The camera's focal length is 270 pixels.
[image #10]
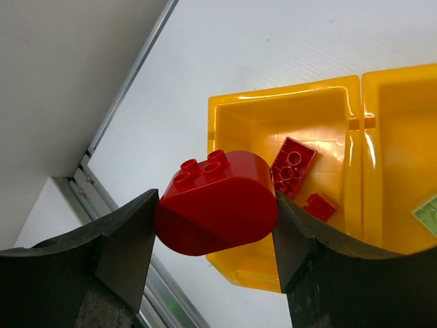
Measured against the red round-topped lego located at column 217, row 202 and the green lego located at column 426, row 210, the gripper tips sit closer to the red round-topped lego.
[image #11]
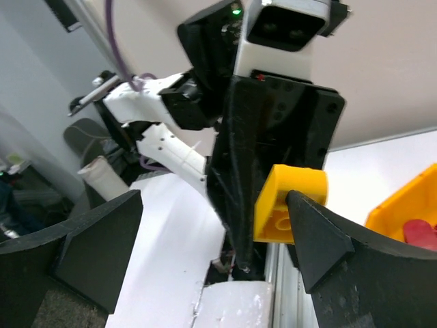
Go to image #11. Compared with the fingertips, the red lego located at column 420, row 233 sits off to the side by 0.299 metres to the right.
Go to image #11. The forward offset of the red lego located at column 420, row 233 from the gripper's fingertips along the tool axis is 0.094 metres.
